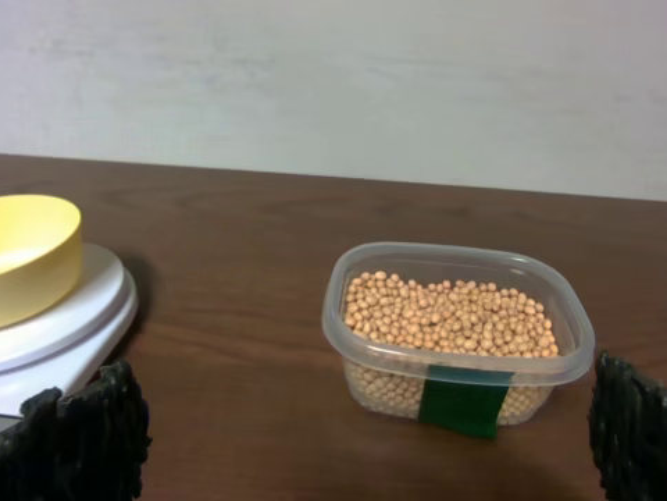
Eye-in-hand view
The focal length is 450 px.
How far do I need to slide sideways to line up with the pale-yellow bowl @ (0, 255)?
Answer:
About 10.9 inches to the left.
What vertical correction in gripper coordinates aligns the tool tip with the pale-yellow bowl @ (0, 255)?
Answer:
The gripper should go 3.0 inches down.
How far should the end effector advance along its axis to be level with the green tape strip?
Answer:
I'd say 5.3 inches.
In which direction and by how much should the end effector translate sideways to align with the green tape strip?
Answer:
Just about 2.4 inches to the right.
